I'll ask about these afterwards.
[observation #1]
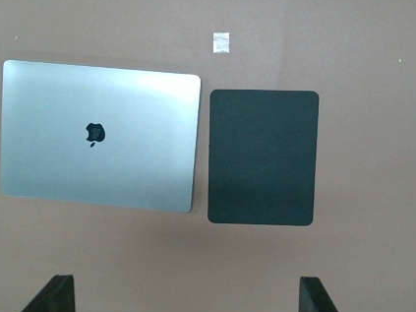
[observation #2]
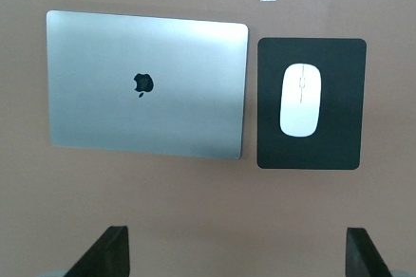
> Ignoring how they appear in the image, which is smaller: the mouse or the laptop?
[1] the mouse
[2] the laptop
[1]
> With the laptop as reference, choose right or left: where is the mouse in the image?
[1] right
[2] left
[1]
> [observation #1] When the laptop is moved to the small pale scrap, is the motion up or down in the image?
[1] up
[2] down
[1]
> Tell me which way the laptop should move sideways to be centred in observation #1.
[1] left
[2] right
[2]
